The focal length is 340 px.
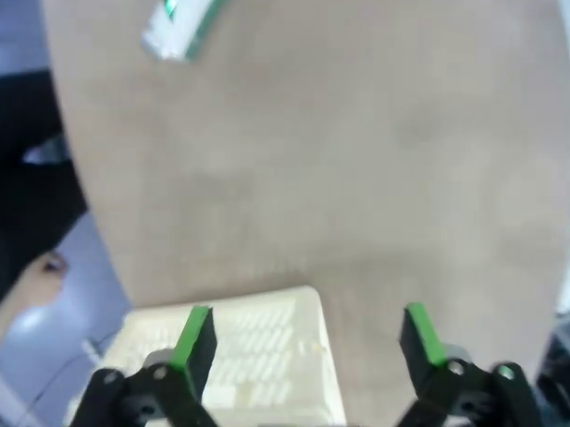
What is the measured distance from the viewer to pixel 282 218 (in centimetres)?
34.4

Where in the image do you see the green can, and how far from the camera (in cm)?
(183, 21), 23.8 cm

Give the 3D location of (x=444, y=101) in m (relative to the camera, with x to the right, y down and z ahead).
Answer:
(0.158, -0.111, 0.293)

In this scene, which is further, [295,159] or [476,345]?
[476,345]

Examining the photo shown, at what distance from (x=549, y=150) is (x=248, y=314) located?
0.40m

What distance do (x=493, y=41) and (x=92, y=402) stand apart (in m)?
0.40

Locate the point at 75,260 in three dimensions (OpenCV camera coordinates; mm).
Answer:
(-1026, 227, 1411)

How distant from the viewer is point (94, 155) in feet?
1.08

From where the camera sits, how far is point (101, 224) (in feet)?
1.17

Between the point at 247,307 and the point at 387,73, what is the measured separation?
0.932ft

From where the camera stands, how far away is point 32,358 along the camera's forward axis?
1.68 m

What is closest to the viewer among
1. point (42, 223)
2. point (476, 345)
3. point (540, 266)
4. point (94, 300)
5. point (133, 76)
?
point (133, 76)

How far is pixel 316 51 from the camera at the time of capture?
28.5 centimetres

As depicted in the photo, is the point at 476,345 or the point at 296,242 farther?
the point at 476,345

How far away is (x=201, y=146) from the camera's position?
0.32 m

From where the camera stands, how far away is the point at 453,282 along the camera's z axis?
1.190ft

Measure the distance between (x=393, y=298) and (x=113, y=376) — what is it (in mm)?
343

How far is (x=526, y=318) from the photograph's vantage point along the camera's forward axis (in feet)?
1.25
